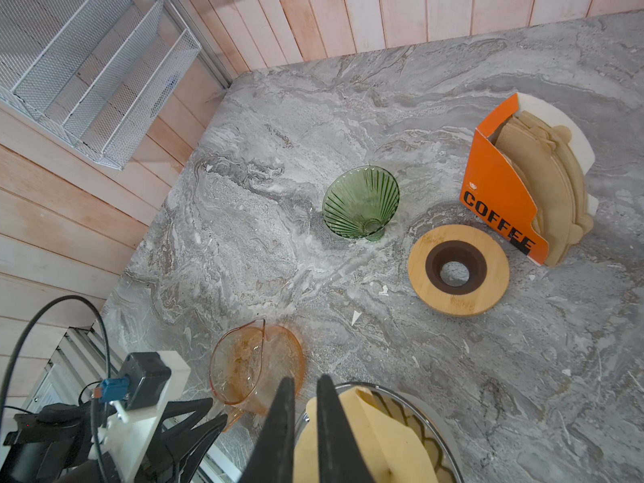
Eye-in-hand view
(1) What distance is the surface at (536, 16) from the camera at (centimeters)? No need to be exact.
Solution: The camera is 42 centimeters from the surface at (536, 16).
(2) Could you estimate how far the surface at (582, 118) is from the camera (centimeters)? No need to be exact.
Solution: 35 centimeters from the camera.
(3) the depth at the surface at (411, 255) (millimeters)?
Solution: Looks like 338 millimeters.
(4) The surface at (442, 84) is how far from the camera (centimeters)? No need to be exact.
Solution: About 46 centimeters from the camera.
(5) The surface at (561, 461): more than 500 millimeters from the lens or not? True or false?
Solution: false
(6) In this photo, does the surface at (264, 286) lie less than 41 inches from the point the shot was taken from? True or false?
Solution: true
